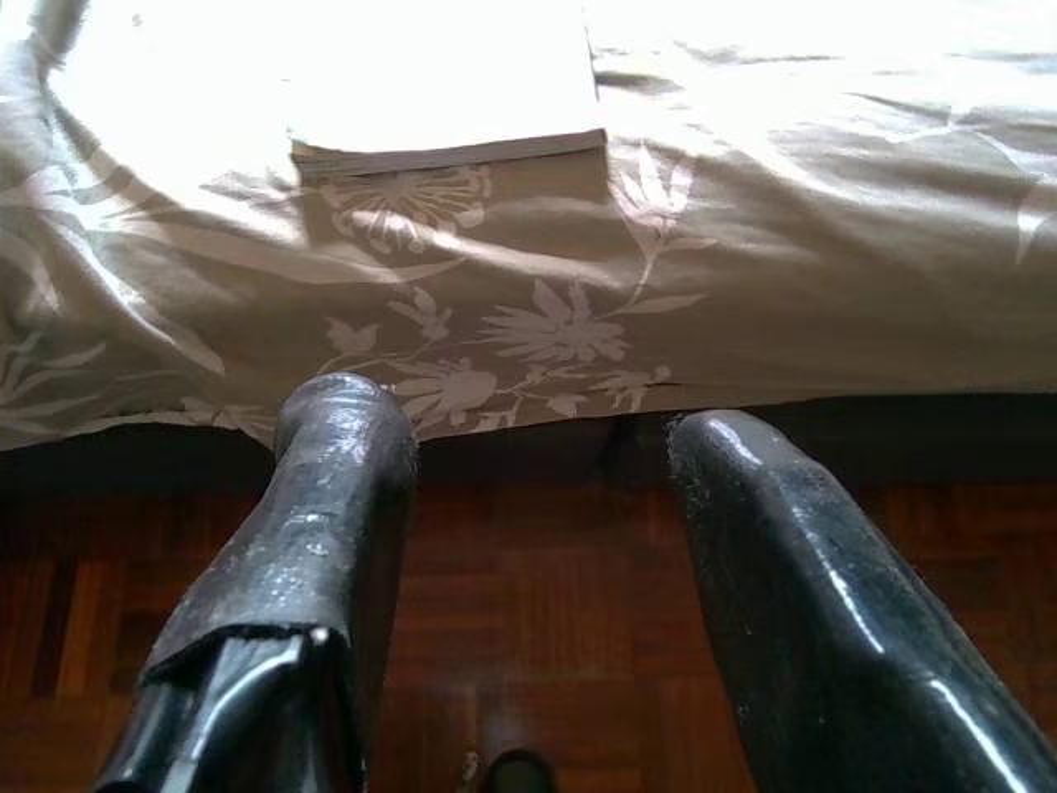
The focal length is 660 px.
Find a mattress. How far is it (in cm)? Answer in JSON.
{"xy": [813, 213], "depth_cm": 30.4}
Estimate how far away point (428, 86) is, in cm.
29.2
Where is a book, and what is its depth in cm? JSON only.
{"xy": [402, 83], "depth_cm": 29.2}
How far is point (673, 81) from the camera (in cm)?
30.3
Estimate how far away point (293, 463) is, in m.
0.072
